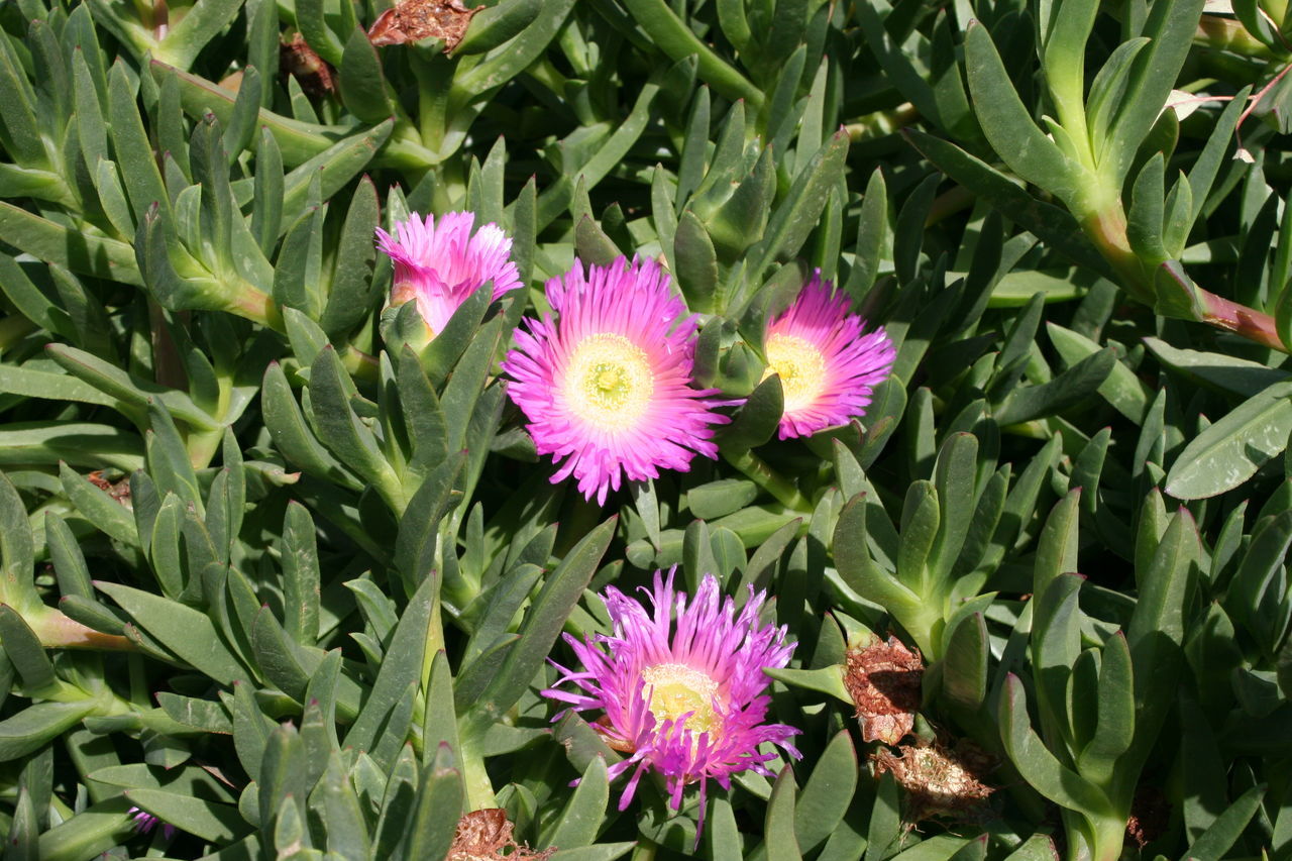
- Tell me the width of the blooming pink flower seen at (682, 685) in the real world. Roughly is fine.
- Approximately 2 inches.
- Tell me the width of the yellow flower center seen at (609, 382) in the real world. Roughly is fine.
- Approximately 1 inch.
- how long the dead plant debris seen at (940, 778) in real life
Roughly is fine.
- Approximately 1 inch.
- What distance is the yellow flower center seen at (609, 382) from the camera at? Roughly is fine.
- Approximately 18 inches.
